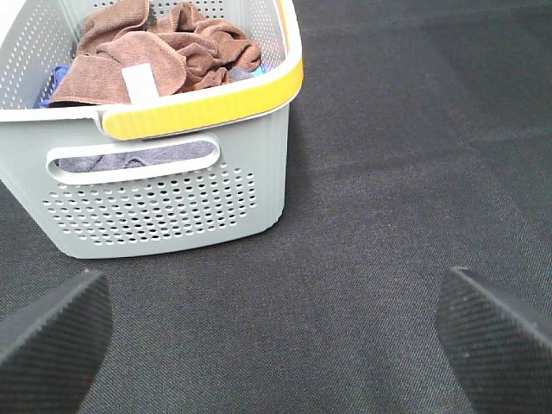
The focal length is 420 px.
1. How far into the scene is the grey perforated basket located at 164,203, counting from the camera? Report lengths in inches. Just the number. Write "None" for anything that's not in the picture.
14.1
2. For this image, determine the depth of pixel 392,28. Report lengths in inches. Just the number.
27.2
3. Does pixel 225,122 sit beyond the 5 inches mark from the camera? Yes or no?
yes
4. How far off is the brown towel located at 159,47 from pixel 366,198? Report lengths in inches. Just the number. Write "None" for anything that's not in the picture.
10.5
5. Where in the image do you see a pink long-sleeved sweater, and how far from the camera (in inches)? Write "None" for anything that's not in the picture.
None
